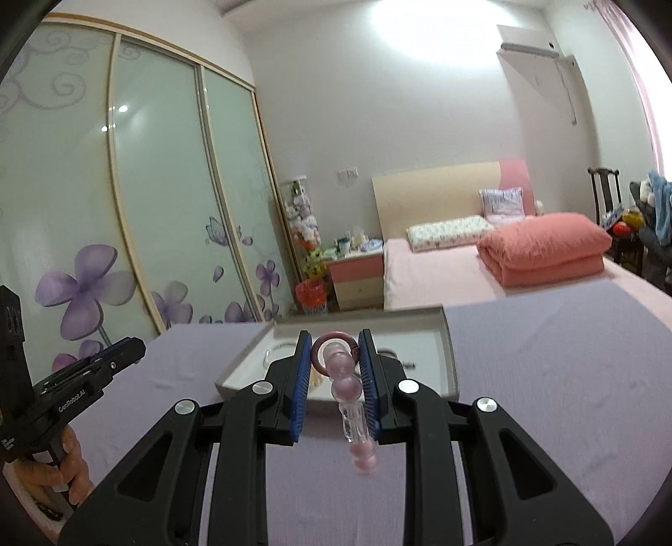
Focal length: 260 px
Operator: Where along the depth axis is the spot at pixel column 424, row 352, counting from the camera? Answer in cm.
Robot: 34.8
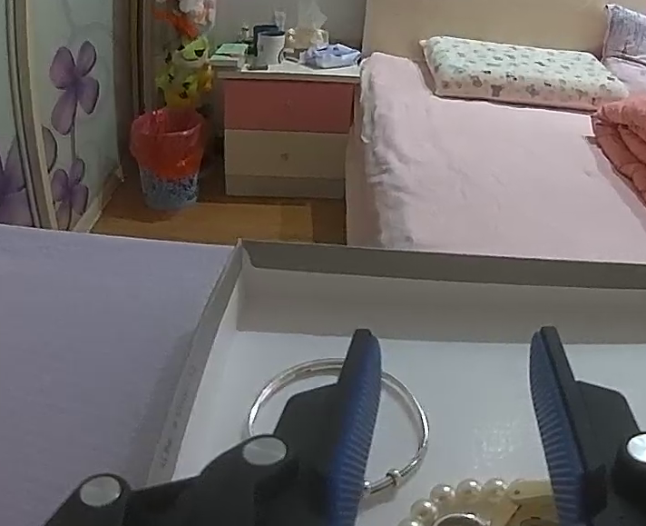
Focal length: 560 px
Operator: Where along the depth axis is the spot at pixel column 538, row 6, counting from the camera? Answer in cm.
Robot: 177.3
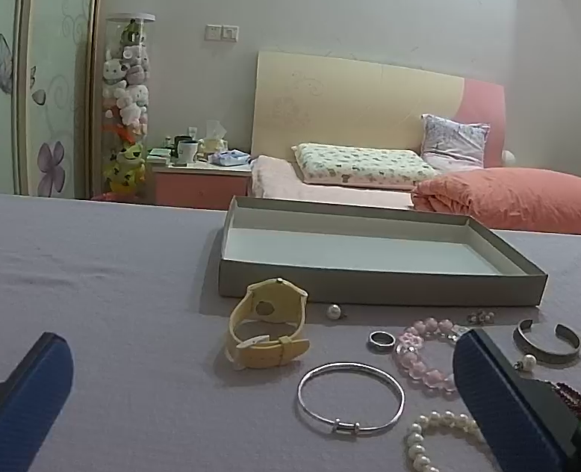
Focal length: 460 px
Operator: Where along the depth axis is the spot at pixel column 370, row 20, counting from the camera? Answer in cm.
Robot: 223.9
